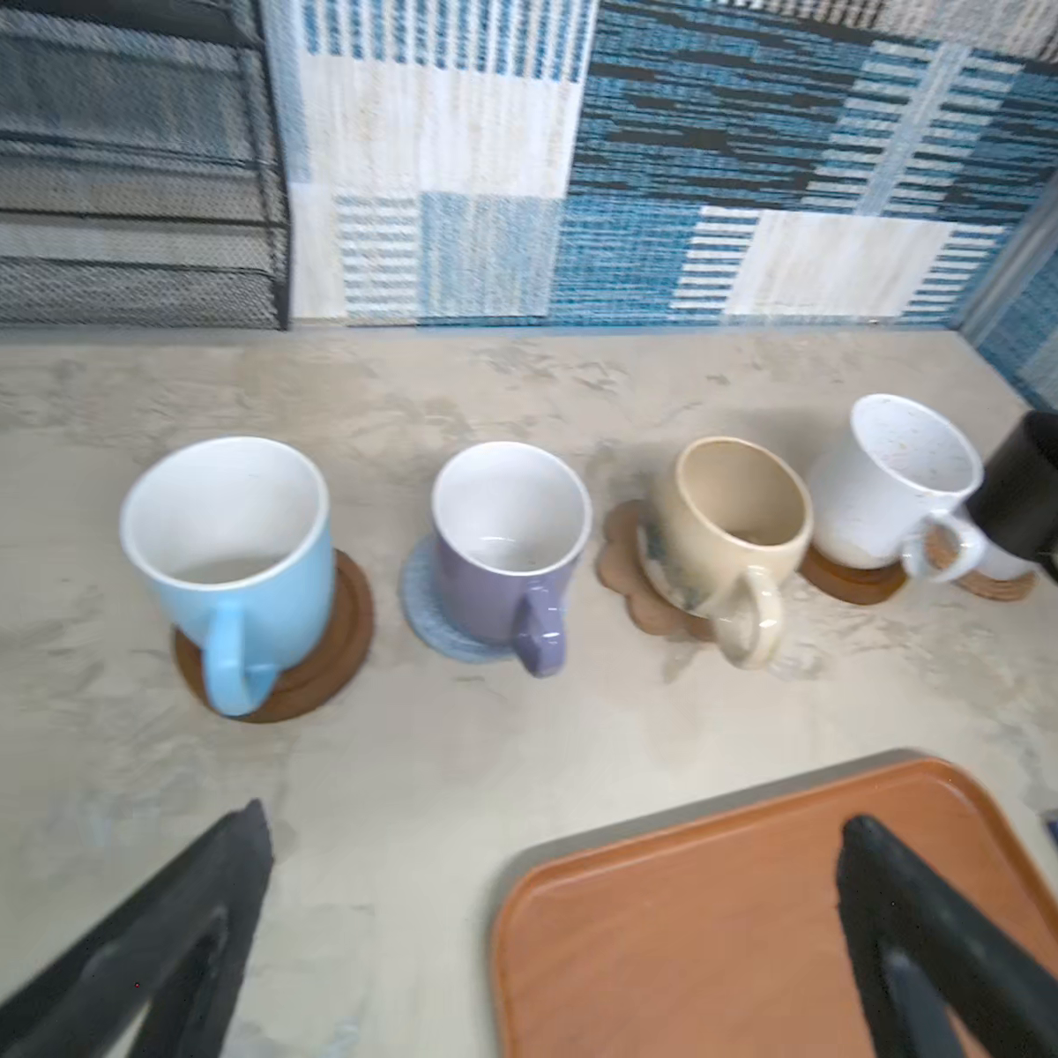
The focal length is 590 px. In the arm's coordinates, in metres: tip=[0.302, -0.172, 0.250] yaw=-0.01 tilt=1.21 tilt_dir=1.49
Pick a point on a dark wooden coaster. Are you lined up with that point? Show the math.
Dark wooden coaster: pixel (304, 689)
Where the gripper would land if lowered straight down: (454, 1006)
Error right in the picture ≈ -0.094 m
Error up in the picture ≈ 0.128 m
Picture right, in the arm's axes = (cos(yaw), sin(yaw)) = (cos(-0.01), sin(-0.01)) = (1.000, -0.010)
Picture up, in the arm's axes = (-sin(yaw), cos(yaw)) = (0.010, 1.000)
Move = error right × picture right + error up × picture up = -0.094 × (1.000, -0.010) + 0.128 × (0.010, 1.000) = (-0.093, 0.129) m
Target = tip + move = (0.302, -0.172) + (-0.093, 0.129) = (0.209, -0.043) m
Distance to move = √((-0.093)² + 0.129²) = 0.159 m
Lined up (within 0.02 m)? 0.159 ≥ 0.02, so no
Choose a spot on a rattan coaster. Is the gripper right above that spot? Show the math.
Rattan coaster: pixel (622, 575)
Where the gripper would land if lowered straight down: (454, 1006)
Error right in the picture ≈ 0.096 m
Error up in the picture ≈ 0.224 m
Picture right, in the arm's axes = (cos(yaw), sin(yaw)) = (cos(-0.01), sin(-0.01)) = (1.000, -0.010)
Picture up, in the arm's axes = (-sin(yaw), cos(yaw)) = (0.010, 1.000)
Move = error right × picture right + error up × picture up = 0.096 × (1.000, -0.010) + 0.224 × (0.010, 1.000) = (0.098, 0.223) m
Target = tip + move = (0.302, -0.172) + (0.098, 0.223) = (0.400, 0.051) m
Distance to move = √(0.098² + 0.223²) = 0.244 m
Lined up (within 0.02 m)? 0.244 ≥ 0.02, so no
